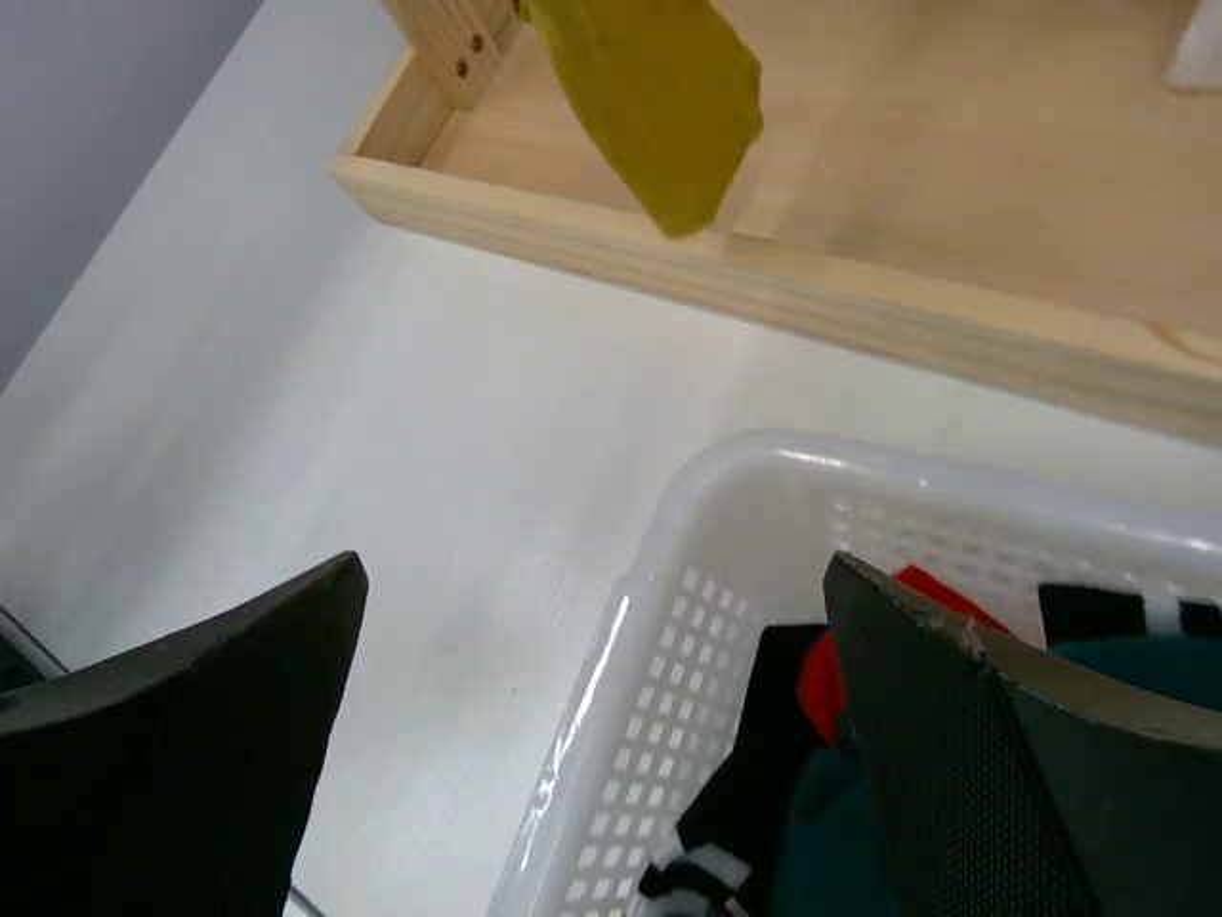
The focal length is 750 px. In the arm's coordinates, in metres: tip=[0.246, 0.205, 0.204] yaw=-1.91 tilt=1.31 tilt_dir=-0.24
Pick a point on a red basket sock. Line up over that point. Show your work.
Red basket sock: pixel (825, 688)
Going straight down, the gripper lands at: (731, 672)
Error right in the picture ≈ 0.032 m
Error up in the picture ≈ -0.006 m
Picture right, in the arm's axes = (cos(yaw), sin(yaw)) = (cos(-1.91), sin(-1.91)) = (-0.333, -0.943)
Picture up, in the arm's axes = (-sin(yaw), cos(yaw)) = (0.943, -0.333)
Move = error right × picture right + error up × picture up = 0.032 × (-0.333, -0.943) + (-0.006) × (0.943, -0.333) = (-0.016, -0.028) m
Target = tip + move = (0.246, 0.205) + (-0.016, -0.028) = (0.230, 0.177) m
Length of the move = √((-0.016)² + (-0.028)²) = 0.032 m
Lined up already (within 0.02 m)? 0.032 ≥ 0.02, so no
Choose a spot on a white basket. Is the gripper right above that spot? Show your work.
White basket: pixel (764, 469)
Going straight down, the gripper lands at: (731, 672)
Error right in the picture ≈ 0.024 m
Error up in the picture ≈ 0.055 m
Picture right, in the arm's axes = (cos(yaw), sin(yaw)) = (cos(-1.91), sin(-1.91)) = (-0.333, -0.943)
Picture up, in the arm's axes = (-sin(yaw), cos(yaw)) = (0.943, -0.333)
Move = error right × picture right + error up × picture up = 0.024 × (-0.333, -0.943) + 0.055 × (0.943, -0.333) = (0.044, -0.041) m
Target = tip + move = (0.246, 0.205) + (0.044, -0.041) = (0.290, 0.164) m
Length of the move = √(0.044² + (-0.041)²) = 0.060 m
Lined up (within 0.02 m)? 0.060 ≥ 0.02, so no
